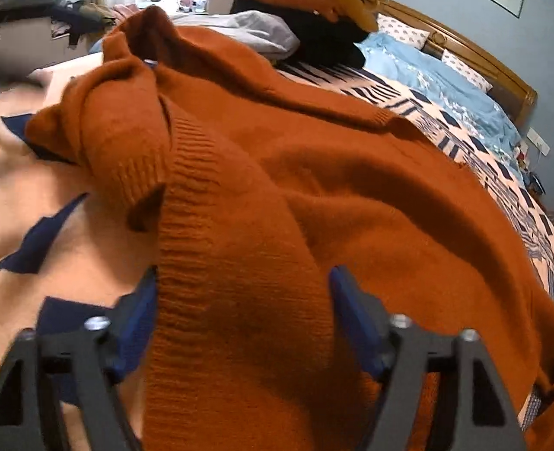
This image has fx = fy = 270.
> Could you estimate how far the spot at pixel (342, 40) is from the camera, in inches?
15.6 in
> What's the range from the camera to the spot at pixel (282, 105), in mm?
224 mm
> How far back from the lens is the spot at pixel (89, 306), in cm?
10.6 cm
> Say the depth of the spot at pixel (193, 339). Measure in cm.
9.0 cm
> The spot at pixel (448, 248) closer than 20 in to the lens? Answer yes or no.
Yes
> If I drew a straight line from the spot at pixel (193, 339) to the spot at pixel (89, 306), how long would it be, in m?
0.065 m
